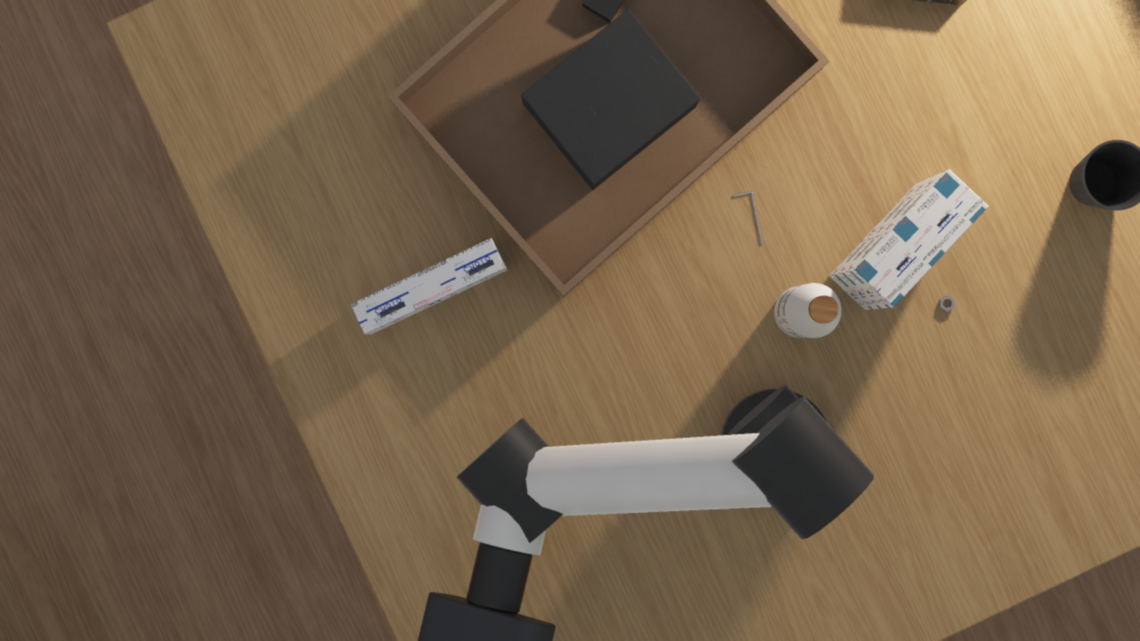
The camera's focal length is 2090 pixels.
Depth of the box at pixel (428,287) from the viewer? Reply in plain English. The depth is 2.34 meters.
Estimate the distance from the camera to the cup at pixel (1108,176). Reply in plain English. Around 2.43 meters.
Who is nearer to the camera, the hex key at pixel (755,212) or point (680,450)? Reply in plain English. Should be point (680,450).
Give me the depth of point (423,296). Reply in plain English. About 2.34 meters from the camera.
